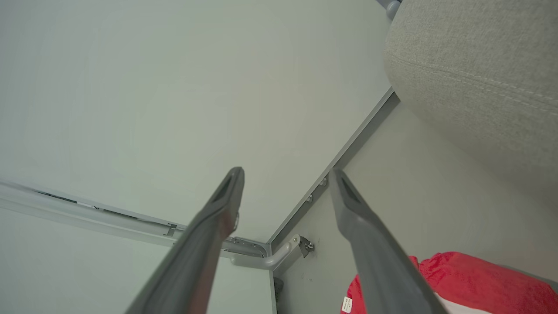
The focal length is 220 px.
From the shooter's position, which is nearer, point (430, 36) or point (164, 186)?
point (430, 36)

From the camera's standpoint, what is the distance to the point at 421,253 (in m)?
0.472

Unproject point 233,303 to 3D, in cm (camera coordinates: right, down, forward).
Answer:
(-14.5, 47.7, 68.8)

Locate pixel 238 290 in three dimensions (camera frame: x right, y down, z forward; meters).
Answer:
(-0.136, 0.459, 0.730)

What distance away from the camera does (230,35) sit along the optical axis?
52.4 centimetres

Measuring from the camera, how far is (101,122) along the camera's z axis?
0.585 metres

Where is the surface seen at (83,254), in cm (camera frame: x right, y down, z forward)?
(-54.7, 27.4, 57.8)

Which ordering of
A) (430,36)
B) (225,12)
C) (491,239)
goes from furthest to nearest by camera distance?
1. (225,12)
2. (491,239)
3. (430,36)

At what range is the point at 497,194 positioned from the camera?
39.0 centimetres

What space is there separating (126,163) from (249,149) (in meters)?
0.388

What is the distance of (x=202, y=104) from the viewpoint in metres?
0.605

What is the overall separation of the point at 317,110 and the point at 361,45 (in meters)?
0.207

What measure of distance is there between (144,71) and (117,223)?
0.513m

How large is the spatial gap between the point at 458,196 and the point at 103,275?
905 millimetres

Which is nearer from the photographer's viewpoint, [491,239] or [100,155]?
[491,239]

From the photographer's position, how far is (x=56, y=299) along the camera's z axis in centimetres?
47.6

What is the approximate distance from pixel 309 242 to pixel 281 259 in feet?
0.422

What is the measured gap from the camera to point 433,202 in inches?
19.29

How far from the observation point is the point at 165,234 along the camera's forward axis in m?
0.774

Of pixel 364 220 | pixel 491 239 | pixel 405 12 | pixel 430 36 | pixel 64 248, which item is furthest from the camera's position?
pixel 64 248

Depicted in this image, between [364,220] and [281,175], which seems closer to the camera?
[364,220]

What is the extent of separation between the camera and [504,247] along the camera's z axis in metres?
0.353

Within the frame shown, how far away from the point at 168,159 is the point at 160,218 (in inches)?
11.04
